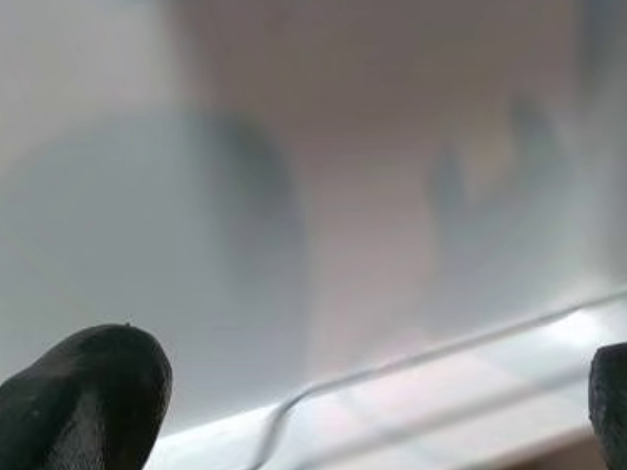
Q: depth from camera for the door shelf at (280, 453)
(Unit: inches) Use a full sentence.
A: The camera is separated from the door shelf at (280, 453) by 9.9 inches.
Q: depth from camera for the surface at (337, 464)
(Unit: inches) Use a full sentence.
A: The camera is separated from the surface at (337, 464) by 9.6 inches.
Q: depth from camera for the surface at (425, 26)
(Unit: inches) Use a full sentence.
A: The camera is separated from the surface at (425, 26) by 9.7 inches.
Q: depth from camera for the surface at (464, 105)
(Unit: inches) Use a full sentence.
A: The camera is separated from the surface at (464, 105) by 10.4 inches.
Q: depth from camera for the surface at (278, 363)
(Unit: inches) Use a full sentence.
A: The camera is separated from the surface at (278, 363) by 10.8 inches.
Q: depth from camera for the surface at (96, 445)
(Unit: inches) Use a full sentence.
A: The camera is separated from the surface at (96, 445) by 3.0 inches.
